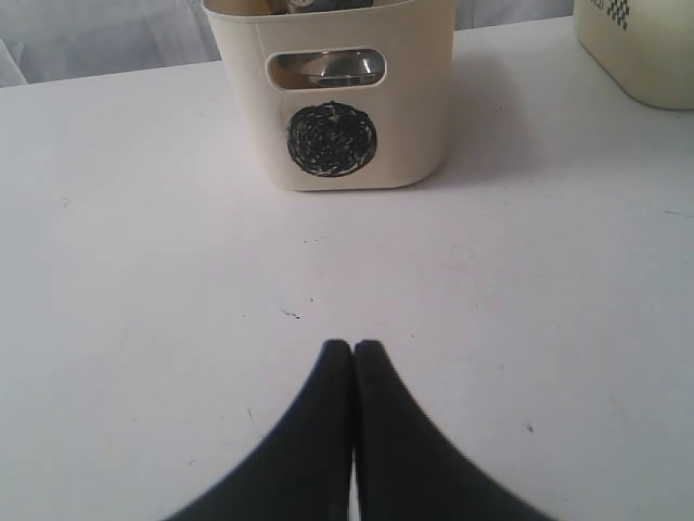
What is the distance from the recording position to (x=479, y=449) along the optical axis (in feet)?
0.821

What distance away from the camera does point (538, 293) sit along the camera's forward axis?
32.3cm

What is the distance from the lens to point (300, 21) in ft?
1.082

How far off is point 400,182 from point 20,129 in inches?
17.50

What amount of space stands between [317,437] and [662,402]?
0.805ft

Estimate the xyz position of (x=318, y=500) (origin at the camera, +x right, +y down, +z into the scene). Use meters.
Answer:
(-0.003, 0.031, 0.062)

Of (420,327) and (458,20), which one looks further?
(458,20)

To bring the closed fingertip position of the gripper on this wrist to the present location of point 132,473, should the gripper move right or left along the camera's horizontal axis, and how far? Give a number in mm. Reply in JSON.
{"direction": "left", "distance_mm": 104}

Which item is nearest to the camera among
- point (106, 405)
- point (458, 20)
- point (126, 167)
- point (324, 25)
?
point (106, 405)

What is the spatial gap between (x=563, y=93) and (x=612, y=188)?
0.157 metres

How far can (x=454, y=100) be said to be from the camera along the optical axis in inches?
20.95

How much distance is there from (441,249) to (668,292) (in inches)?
5.28

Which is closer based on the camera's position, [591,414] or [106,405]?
[591,414]

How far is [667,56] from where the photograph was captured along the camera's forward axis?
43.1 cm

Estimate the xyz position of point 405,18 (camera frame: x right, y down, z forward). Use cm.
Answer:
(3.6, -13.2, 32.6)

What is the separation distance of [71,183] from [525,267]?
40.0 cm

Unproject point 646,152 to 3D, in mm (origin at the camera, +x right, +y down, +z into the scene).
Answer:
(238, -66, 426)

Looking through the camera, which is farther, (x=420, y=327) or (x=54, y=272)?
(x=54, y=272)

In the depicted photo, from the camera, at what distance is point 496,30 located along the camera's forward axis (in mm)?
660

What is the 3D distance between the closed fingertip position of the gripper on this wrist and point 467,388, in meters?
0.175

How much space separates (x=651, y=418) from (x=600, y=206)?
0.559ft

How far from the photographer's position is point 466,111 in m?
0.512

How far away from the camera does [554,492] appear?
0.231 metres

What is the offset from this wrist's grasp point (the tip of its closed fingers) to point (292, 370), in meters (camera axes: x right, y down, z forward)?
(-0.031, 0.043, 0.178)

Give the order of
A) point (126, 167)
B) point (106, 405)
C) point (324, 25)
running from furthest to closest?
point (126, 167), point (324, 25), point (106, 405)

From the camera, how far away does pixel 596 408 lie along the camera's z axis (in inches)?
10.24

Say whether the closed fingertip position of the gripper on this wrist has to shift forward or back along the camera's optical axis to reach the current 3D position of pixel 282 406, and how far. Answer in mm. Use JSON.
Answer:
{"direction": "forward", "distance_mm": 160}
